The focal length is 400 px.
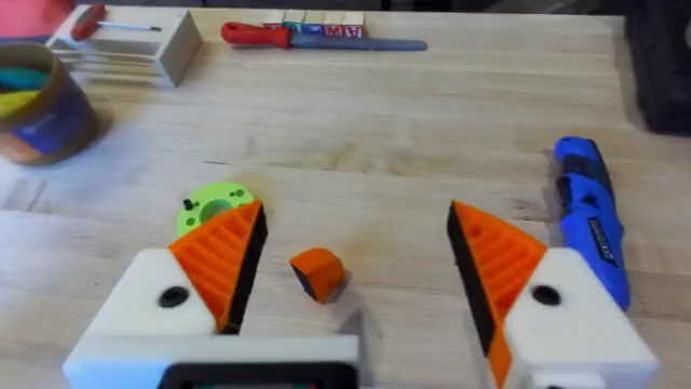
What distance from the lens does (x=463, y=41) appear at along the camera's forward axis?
58.5 cm

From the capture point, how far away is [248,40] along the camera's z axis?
0.594 m

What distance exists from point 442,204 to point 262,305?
220mm

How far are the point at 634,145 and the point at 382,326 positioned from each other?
0.369 m

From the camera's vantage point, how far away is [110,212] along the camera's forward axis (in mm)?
467

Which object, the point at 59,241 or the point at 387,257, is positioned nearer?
the point at 387,257

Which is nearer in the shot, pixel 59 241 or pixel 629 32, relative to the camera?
pixel 59 241

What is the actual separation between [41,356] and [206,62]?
1.391 ft

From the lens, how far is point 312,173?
478mm

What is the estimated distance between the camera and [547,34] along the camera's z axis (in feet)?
1.912

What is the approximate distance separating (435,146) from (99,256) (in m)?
0.407

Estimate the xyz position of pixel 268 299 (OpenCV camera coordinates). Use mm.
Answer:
(-83, 112, 400)

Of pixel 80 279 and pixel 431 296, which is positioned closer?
pixel 431 296

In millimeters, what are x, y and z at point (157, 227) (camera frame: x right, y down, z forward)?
(-221, 44, 453)

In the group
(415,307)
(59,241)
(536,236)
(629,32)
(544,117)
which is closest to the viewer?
(415,307)

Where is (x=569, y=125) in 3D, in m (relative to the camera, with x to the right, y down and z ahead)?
(0.272, -0.078, 0.490)

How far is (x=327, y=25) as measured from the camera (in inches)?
22.98

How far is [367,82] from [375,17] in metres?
0.142

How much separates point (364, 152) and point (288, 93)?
0.151 meters

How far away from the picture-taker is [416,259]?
41.2 cm

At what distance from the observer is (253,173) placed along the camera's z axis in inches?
19.02

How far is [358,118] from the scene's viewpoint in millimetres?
519

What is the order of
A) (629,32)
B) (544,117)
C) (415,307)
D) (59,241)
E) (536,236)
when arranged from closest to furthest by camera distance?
(415,307) < (536,236) < (59,241) < (544,117) < (629,32)
